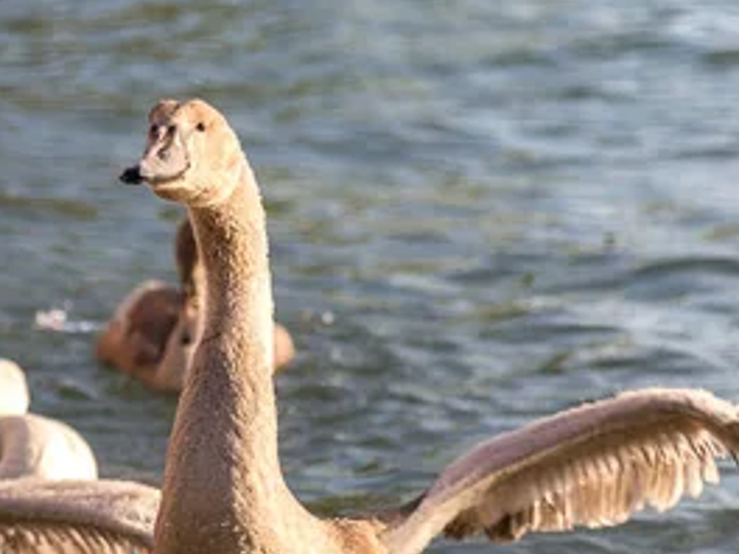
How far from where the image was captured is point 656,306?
12535 mm

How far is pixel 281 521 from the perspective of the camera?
18.9 ft

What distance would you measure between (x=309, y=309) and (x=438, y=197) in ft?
8.13

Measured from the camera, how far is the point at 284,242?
13.6m

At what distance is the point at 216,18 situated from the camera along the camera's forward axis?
20.0 metres

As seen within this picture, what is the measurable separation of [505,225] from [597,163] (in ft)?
5.53

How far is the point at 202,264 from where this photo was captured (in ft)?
19.1

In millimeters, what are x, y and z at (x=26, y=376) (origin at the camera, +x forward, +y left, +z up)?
(11357, 1565, -455)

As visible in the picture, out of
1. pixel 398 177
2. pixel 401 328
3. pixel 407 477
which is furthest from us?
pixel 398 177

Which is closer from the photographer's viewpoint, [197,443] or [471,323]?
[197,443]

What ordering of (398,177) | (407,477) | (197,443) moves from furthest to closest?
(398,177) → (407,477) → (197,443)

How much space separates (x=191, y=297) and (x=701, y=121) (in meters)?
6.90

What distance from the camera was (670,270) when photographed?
13138mm

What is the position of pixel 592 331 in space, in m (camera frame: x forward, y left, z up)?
(12.11, -1.07, -0.26)

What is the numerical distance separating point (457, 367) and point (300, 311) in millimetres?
1089

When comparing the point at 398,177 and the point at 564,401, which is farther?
the point at 398,177

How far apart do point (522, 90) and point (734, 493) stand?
7.95 m

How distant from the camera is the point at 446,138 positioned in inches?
636

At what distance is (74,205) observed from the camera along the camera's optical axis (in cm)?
1414

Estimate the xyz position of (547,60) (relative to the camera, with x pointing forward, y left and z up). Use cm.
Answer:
(1864, -132, 162)

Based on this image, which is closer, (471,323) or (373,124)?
(471,323)

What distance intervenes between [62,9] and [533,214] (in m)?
7.09

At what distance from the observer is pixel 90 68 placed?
17809mm
